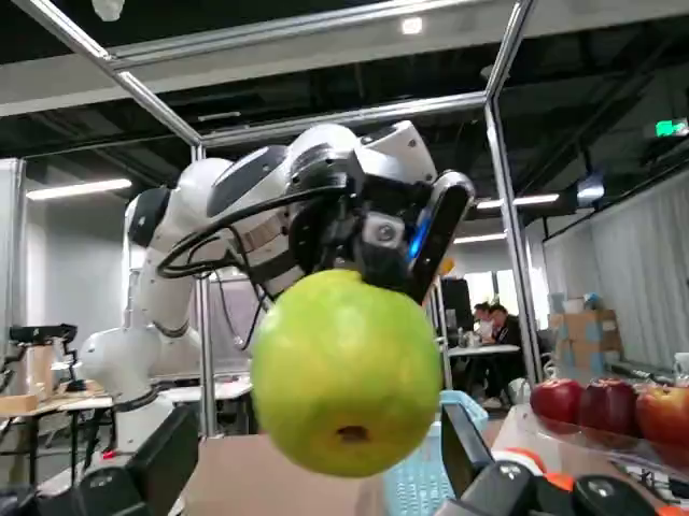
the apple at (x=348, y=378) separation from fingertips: 20 mm.
